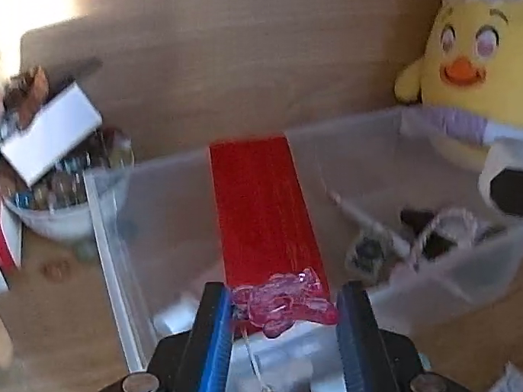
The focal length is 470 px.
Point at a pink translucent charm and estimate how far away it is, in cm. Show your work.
Location: (283, 300)
Edge pixels: (274, 274), (288, 330)
Span in pixels = √((288 - 274)² + (330 - 274)²) = 58 px
True span ≈ 1.7 cm
Depth = focal length × true span / span in pixels = 470 × 1.7 / 58 = 13.8 cm
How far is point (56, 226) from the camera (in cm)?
30.3
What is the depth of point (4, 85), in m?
0.32
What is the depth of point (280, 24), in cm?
40.7
